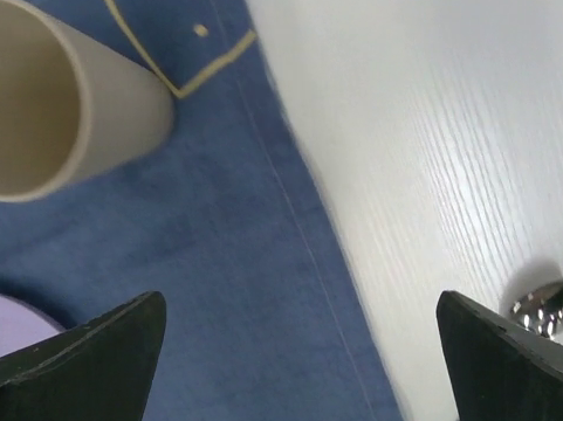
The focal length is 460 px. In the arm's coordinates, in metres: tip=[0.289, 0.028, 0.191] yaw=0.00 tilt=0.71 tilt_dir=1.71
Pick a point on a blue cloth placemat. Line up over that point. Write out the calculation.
Blue cloth placemat: pixel (270, 394)
Spot straight below the gripper: (333, 220)
Offset right in the picture: about -0.046 m
Offset up in the picture: about -0.138 m
Picture right, in the arm's axes = (cos(yaw), sin(yaw)) = (cos(0.00), sin(0.00)) = (1.000, 0.000)
Picture up, in the arm's axes = (-sin(yaw), cos(yaw)) = (0.000, 1.000)
Move = offset right * picture right + offset up * picture up = -0.046 * (1.000, 0.000) + (-0.138) * (0.000, 1.000) = (-0.046, -0.138) m
Target = tip + move = (0.289, 0.028) + (-0.046, -0.138) = (0.243, -0.110) m
Distance to move = sqrt((-0.046)^2 + (-0.138)^2) = 0.145 m
Already lined up (within 0.02 m)? 0.145 >= 0.02, so no
